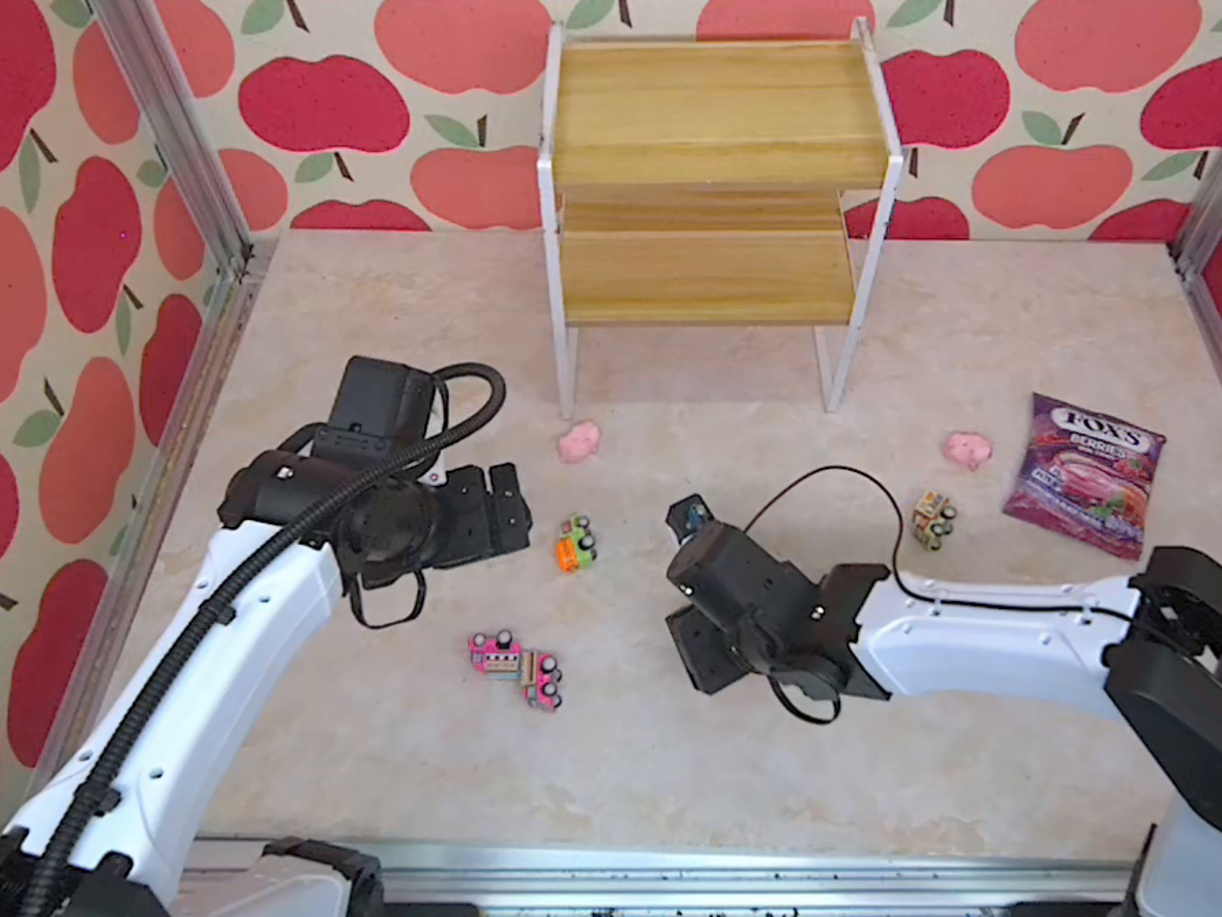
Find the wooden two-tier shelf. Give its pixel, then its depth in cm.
(690, 184), 81.9 cm
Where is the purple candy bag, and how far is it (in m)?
(1083, 474), 0.998 m
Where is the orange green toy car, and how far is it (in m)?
(575, 548), 0.952 m
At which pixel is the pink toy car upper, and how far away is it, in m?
(497, 656), 0.883 m
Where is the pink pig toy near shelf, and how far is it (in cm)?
(579, 445), 102.9 cm
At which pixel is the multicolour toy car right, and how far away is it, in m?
(932, 516), 0.970 m
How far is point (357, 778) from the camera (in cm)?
84.1
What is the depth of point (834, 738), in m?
0.870
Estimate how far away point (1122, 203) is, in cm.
122.6
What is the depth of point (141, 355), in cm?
107.5
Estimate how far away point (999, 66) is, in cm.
109.1
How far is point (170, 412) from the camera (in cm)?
114.3
